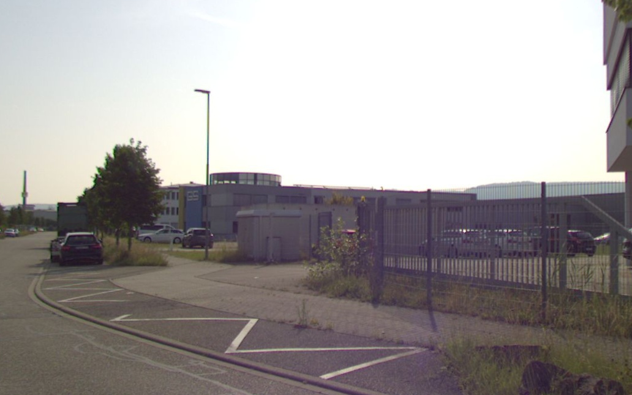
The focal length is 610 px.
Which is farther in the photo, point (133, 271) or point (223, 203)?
point (223, 203)

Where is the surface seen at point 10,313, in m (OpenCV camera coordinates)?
(-5.82, 2.18, 12.25)

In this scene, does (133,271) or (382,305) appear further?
(133,271)

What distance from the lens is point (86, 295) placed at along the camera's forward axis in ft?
50.8

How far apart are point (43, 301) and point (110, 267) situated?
14.2 metres

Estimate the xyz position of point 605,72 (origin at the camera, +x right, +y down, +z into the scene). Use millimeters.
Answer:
(10922, -4564, 22197)

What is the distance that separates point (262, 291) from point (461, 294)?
5.48m

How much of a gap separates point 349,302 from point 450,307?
2427 millimetres

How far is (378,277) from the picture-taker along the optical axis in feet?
45.0

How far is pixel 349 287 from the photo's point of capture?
13.0m

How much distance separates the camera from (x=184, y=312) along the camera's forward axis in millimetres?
11579

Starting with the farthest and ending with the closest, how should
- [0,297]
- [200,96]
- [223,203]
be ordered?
1. [223,203]
2. [200,96]
3. [0,297]

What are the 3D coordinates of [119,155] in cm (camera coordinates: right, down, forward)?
(-913, -189, 2965)

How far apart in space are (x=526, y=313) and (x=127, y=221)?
23.3m

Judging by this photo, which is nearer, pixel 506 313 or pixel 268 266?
pixel 506 313

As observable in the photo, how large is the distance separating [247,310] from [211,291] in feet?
13.2

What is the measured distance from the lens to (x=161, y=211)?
1180 inches

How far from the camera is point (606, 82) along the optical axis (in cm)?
2211

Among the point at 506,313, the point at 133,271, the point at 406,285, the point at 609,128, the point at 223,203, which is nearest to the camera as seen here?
the point at 506,313

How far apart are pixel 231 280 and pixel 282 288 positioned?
3.74 metres

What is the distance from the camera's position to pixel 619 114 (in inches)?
685

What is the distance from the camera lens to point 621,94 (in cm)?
1872

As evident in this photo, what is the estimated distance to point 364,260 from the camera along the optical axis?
17.9 m
